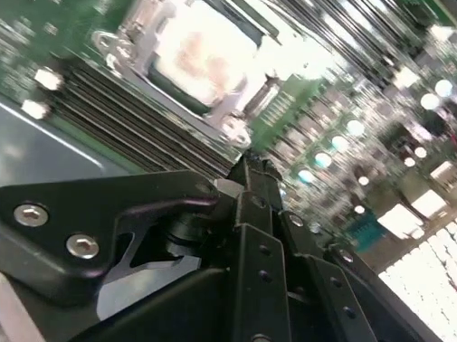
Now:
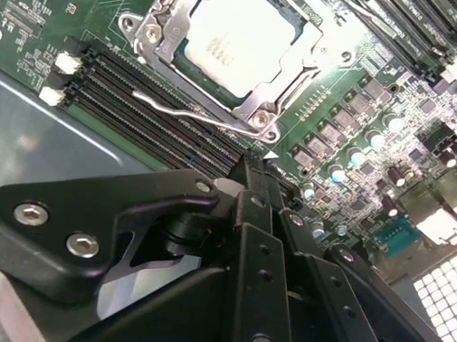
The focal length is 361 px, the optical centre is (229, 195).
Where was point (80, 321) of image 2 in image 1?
on the gripper
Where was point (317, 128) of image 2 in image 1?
[282, 132]
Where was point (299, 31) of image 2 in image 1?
[259, 44]
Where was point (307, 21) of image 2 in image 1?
[266, 35]
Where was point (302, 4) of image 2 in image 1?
[261, 20]
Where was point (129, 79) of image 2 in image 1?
[107, 91]
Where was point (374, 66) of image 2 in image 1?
[332, 74]
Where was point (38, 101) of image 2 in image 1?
[23, 114]
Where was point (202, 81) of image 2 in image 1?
[173, 92]
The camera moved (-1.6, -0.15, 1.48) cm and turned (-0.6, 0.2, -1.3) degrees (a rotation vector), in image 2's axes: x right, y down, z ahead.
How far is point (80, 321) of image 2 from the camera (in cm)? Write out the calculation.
Same point in image 1: it moves with the camera, so can't triangulate
Depth by eye ≈ 6.6 cm
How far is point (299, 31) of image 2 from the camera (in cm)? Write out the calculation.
Same point in image 1: (259, 44)
Lens distortion: small
Without the rotation = (259, 44) rotated by (0.6, -0.2, 1.3) degrees = (261, 40)
Parallax in x = 261 − 299 = -38 px
Pixels from centre = 261 − 229 = 32 px
Depth = (focal length × move right − pixels from centre × move ahead) / parallax = (361 × (-1.6) − 32 × 1.48) / (-38) = (-577.6 − 47.36) / (-38) = -624.96 / (-38) = 16.4 cm
